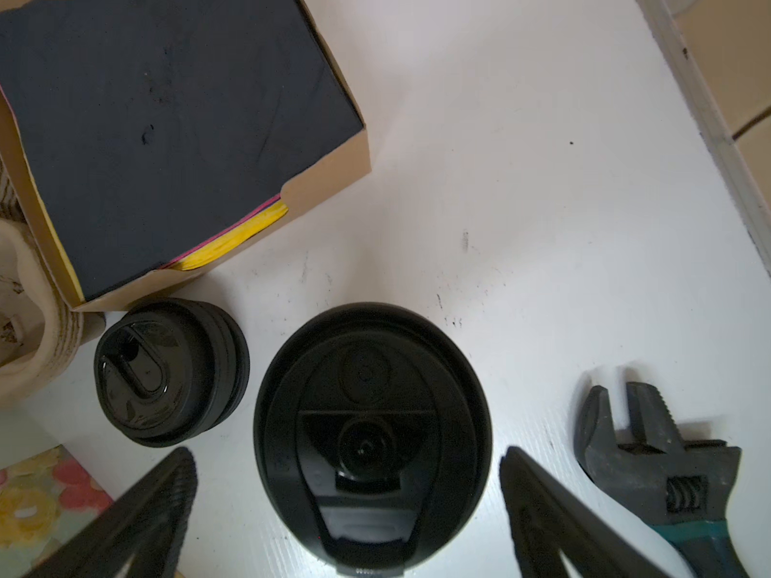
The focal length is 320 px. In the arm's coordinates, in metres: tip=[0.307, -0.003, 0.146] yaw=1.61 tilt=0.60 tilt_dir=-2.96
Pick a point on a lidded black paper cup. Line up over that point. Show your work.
Lidded black paper cup: at (372, 430)
Going straight down, the gripper lands at: (348, 454)
Gap right in the image ≈ 0.008 m
Gap up in the image ≈ 0.007 m
Image right, in the arm's axes = (cos(yaw), sin(yaw)) = (cos(1.61), sin(1.61)) = (-0.039, 0.999)
Image up, in the arm's axes = (-sin(yaw), cos(yaw)) = (-0.999, -0.039)
Move = gap right * image right + gap up * image up = 0.008 * (-0.039, 0.999) + 0.007 * (-0.999, -0.039) = (-0.007, 0.008) m
Target = tip + move = (0.307, -0.003) + (-0.007, 0.008) = (0.300, 0.005) m
Length of the move = sqrt((-0.007)^2 + 0.008^2) = 0.011 m
Lined up already (within 0.02 m)? 0.011 < 0.02, so yes
